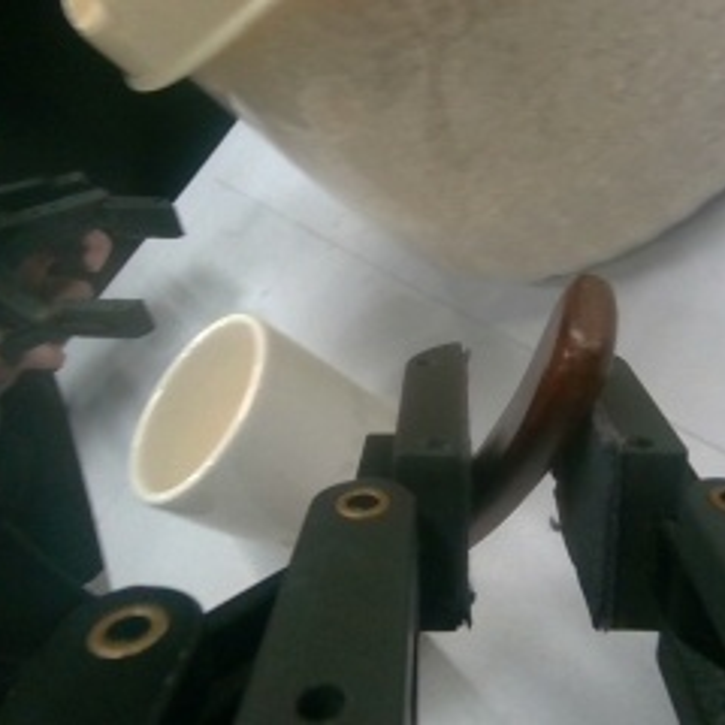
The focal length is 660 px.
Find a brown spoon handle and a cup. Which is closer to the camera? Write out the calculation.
Brown spoon handle: at (548, 409), depth ≈ 8.6 cm
Cup: at (255, 424), depth ≈ 17.8 cm
Compare the depths: 8.6 < 17.8
Closer to the camera: brown spoon handle
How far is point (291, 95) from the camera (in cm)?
15.2
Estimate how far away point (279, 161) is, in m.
0.45
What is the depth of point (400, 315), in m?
0.28
